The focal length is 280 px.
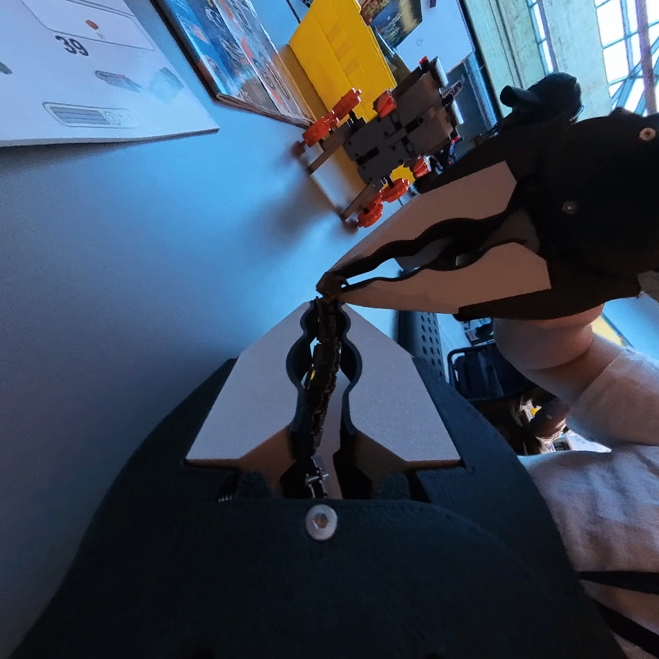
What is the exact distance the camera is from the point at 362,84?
0.429m

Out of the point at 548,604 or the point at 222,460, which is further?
the point at 222,460

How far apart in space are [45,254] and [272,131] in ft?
0.815

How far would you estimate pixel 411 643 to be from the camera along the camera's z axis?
0.038m

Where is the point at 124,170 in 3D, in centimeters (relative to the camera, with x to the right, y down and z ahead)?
(-9.7, -7.5, 13.1)

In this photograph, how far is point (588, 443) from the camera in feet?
5.006

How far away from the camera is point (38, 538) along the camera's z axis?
7.3 cm

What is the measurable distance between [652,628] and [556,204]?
1.122ft

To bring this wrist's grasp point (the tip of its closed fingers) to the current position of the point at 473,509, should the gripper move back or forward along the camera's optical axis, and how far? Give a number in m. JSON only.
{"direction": "back", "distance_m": 0.098}

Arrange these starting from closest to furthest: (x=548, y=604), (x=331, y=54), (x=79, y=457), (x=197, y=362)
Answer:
(x=548, y=604) → (x=79, y=457) → (x=197, y=362) → (x=331, y=54)

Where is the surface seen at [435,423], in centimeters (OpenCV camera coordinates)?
(2.8, 2.5, 7.2)

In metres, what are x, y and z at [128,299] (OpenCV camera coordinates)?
(-0.081, -0.012, 0.112)

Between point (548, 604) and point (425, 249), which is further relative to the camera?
point (425, 249)

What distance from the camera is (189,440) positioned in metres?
0.069

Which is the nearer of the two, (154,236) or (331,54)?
(154,236)

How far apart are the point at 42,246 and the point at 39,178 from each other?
29mm

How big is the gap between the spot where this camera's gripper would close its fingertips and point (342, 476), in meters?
0.108

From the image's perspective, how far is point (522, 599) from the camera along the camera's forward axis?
0.136ft

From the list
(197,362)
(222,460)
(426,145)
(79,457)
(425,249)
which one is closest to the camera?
(222,460)

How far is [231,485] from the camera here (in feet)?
0.200

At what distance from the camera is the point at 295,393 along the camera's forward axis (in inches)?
3.20

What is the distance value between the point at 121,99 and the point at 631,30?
7483mm

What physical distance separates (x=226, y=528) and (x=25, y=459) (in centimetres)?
7.1

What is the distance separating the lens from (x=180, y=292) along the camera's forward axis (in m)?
0.131

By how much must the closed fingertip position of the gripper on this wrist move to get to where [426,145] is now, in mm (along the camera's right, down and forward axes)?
(102, -178, 136)

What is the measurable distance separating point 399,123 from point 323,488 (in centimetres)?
34.0

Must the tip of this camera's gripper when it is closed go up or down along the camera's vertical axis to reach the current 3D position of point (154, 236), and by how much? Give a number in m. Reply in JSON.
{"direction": "up", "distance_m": 0.030}
